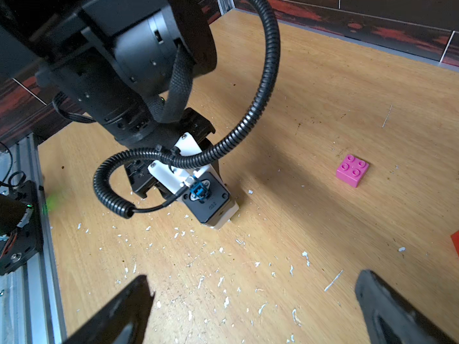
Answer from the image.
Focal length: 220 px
### if the gripper shifts left, is it moving toward the pink studded plastic brick near <352, 168>? (yes/no)
no

### With a forward move of 9.6 centimetres, do the fingertips end up beyond where they'd be level with the pink studded plastic brick near <352, 168>? (yes/no)
no

